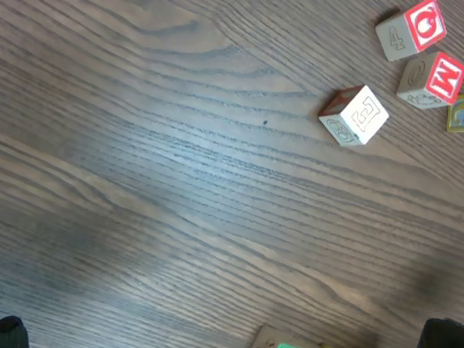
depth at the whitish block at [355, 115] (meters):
0.259
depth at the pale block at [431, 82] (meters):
0.273
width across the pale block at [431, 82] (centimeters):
4.2
